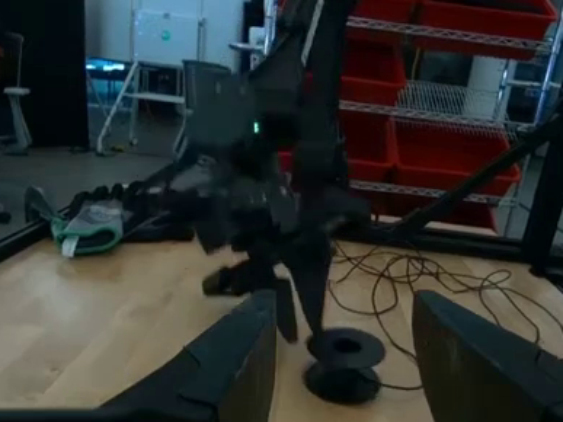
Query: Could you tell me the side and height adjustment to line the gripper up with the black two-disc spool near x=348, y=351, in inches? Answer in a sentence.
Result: The offset is 1.0 inches right and 6.9 inches down.
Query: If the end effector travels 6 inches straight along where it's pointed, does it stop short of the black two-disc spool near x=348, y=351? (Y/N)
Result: Y
